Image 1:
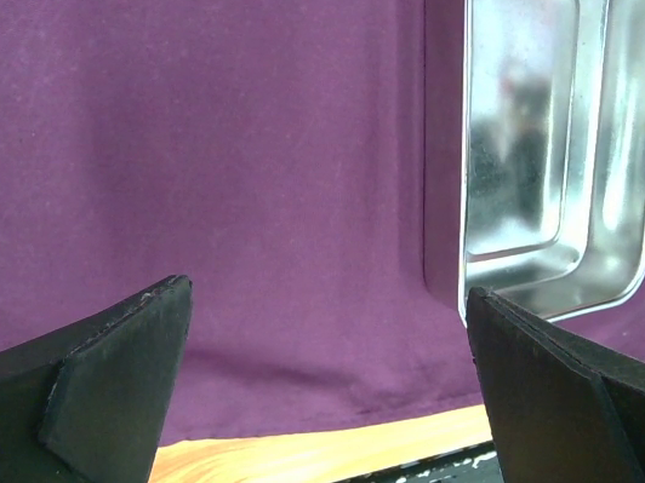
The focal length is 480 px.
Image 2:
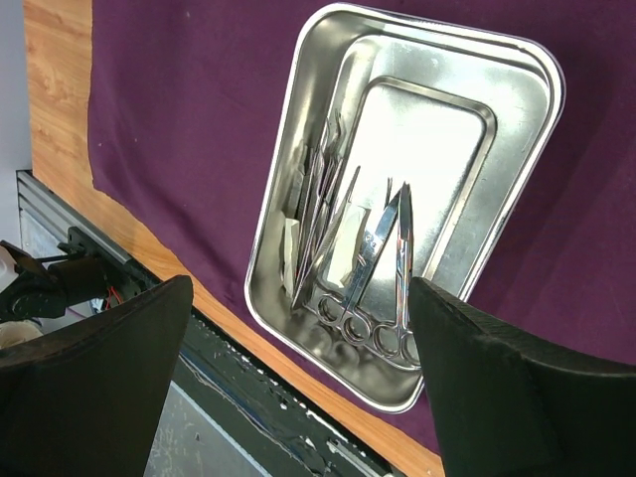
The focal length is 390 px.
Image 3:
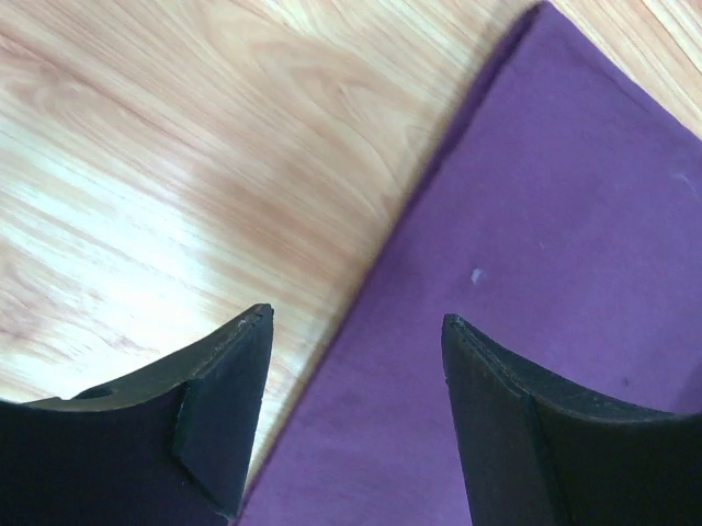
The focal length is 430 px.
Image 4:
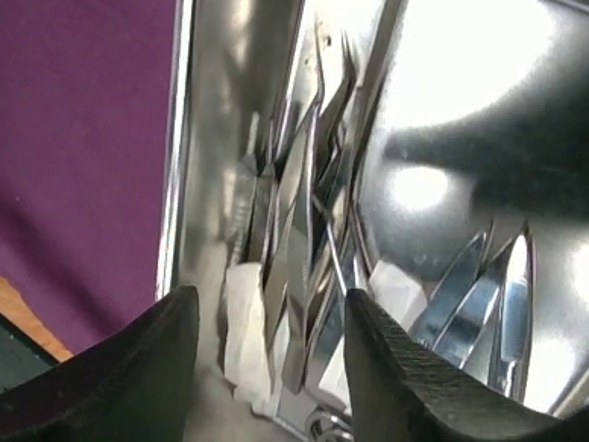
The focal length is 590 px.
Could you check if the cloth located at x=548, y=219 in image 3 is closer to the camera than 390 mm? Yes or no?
Yes
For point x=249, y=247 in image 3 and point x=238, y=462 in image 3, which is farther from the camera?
Point x=249, y=247 in image 3
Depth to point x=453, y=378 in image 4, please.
89 mm
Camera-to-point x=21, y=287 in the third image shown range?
146 mm
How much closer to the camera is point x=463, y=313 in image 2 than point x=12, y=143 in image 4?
176 mm
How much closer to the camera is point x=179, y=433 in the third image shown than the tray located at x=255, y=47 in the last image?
87 mm
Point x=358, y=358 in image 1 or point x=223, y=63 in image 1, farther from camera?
Point x=358, y=358 in image 1
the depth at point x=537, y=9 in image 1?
289 mm
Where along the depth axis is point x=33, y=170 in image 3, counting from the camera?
139 mm
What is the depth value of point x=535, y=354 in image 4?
173 mm
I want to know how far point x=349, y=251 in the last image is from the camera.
193 mm
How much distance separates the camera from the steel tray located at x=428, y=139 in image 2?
254 mm
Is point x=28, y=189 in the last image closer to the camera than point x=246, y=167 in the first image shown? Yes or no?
No
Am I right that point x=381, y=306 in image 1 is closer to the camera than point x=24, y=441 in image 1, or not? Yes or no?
No
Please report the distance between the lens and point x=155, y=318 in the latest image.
120 mm
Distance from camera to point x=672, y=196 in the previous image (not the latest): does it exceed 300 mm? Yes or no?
No
